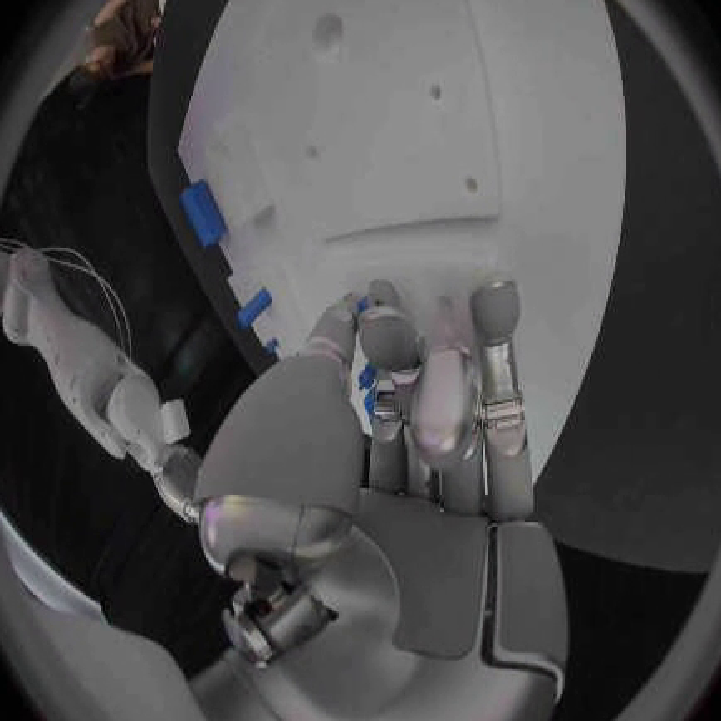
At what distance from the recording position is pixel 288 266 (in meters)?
0.189

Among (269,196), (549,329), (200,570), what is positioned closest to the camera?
(549,329)

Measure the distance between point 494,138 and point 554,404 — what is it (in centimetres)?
12.7

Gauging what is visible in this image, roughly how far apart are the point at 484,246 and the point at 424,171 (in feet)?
0.129

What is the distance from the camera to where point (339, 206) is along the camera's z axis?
12.0 cm

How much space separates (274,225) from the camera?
0.553ft

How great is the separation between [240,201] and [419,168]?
5.21 inches

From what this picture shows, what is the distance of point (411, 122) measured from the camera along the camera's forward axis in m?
0.075

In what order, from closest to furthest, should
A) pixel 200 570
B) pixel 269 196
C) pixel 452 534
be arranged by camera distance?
pixel 452 534 < pixel 269 196 < pixel 200 570

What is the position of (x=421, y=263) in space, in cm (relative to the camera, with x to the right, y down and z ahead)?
(3.0, -3.9, 10.8)

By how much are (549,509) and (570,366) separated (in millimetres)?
173

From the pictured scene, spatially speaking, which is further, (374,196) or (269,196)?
(269,196)

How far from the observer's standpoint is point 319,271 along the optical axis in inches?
6.69

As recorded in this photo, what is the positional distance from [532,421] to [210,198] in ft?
1.139

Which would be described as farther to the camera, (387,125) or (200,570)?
(200,570)

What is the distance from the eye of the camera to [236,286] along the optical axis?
0.277 m

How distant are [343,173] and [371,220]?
26 millimetres

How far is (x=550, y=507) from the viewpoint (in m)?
0.169

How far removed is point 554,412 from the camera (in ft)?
0.374

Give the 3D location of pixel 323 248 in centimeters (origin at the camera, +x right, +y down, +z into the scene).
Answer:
(-2.7, -6.4, 15.4)

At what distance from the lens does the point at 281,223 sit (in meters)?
0.163

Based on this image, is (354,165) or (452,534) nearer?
(452,534)

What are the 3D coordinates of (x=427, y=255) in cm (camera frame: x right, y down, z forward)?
(3.4, -4.3, 10.7)
